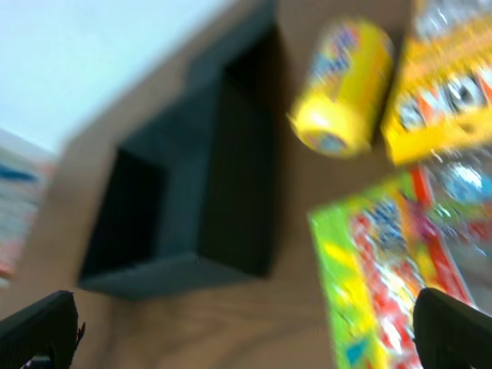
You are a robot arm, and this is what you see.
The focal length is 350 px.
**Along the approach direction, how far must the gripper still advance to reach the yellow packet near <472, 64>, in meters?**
Approx. 0.136 m.

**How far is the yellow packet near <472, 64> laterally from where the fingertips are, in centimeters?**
Right 13.1 cm.

